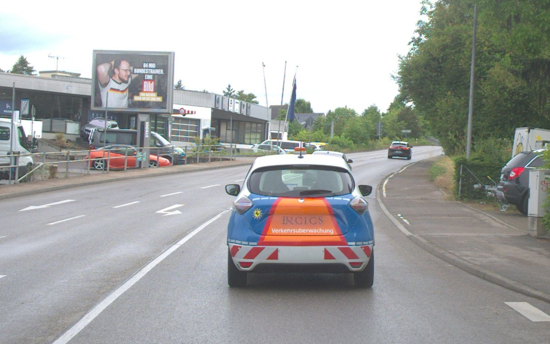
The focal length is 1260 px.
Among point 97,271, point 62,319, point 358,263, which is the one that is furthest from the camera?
point 97,271

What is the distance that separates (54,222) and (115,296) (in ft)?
36.7

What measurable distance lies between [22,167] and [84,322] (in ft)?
88.0

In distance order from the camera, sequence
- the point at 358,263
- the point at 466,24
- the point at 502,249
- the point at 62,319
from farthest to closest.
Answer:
1. the point at 466,24
2. the point at 502,249
3. the point at 358,263
4. the point at 62,319

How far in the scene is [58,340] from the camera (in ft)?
35.1

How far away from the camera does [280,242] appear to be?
13636 millimetres

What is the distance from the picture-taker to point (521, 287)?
47.1ft

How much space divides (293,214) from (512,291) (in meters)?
2.73

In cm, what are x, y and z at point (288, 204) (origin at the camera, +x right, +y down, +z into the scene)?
(15, 35, 1377)

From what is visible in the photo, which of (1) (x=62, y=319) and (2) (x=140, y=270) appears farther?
(2) (x=140, y=270)

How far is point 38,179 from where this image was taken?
39.3 meters

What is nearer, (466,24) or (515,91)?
(515,91)

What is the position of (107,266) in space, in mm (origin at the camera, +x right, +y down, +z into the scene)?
(-2247, 1259, 16946)

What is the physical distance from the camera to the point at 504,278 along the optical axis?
15.2 meters

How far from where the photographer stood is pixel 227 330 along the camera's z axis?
36.1ft

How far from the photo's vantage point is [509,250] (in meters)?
19.5

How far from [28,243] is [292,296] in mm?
7706

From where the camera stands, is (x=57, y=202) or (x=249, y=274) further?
(x=57, y=202)

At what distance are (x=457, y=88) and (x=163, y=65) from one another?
608 inches

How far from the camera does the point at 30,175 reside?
125 feet

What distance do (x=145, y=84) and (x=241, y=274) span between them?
149 feet

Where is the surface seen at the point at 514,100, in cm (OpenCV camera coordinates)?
(1106, -329, 5816)

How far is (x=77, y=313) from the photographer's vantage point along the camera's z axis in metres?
12.4
